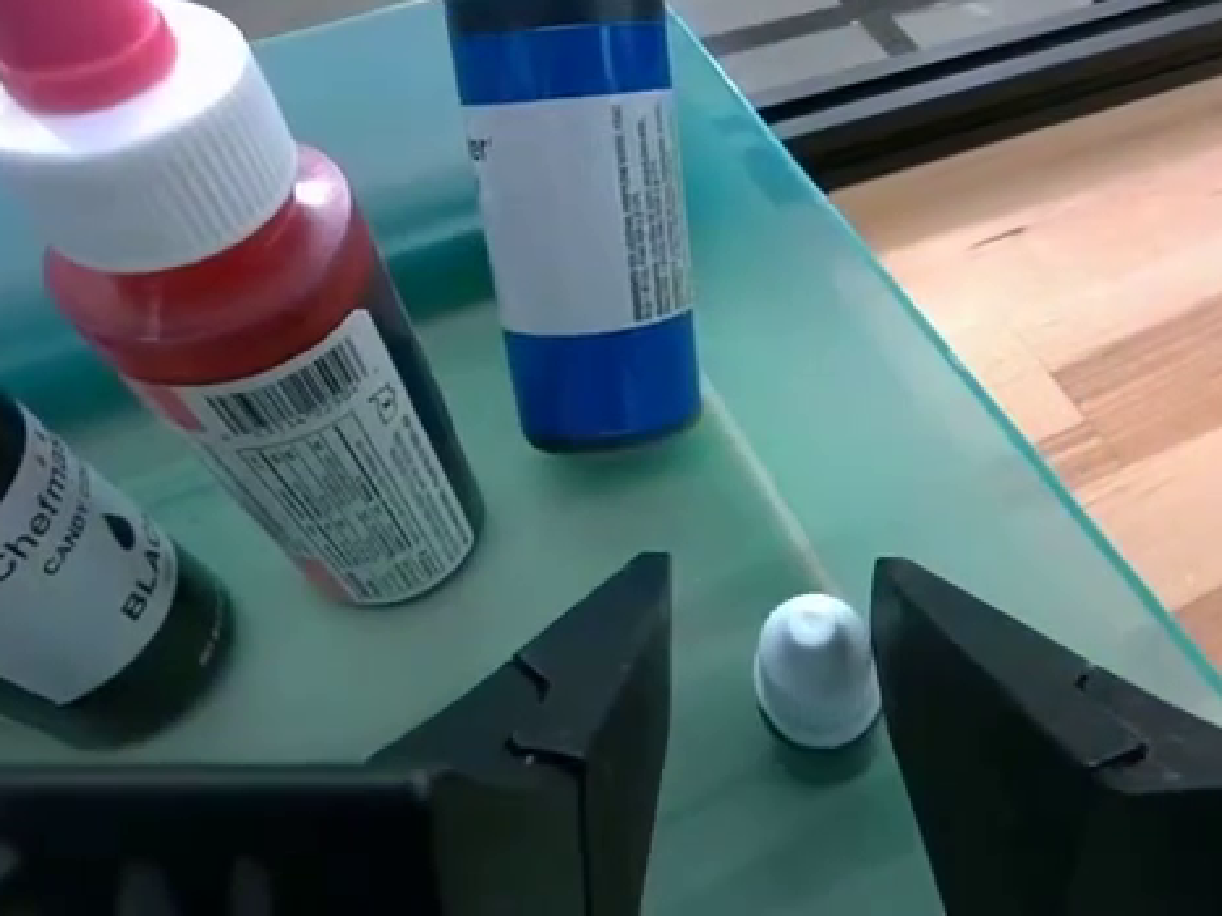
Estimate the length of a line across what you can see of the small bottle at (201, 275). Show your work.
Physical span ≈ 3.3 cm
Edge pixels: (97, 350), (341, 175)
Span in pixels = √((341 - 97)² + (350 - 175)²) = 300 px
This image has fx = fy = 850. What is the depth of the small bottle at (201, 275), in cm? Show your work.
Depth = focal length · physical span / span in pixels = 850 · 3.3 / 300 = 9.3 cm
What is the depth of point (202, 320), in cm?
9.1
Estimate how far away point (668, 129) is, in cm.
13.8
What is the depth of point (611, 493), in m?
0.168
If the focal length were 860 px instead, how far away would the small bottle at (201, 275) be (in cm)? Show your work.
Depth = focal length · physical span / span in pixels = 860 · 3.3 / 300 = 9.5 cm
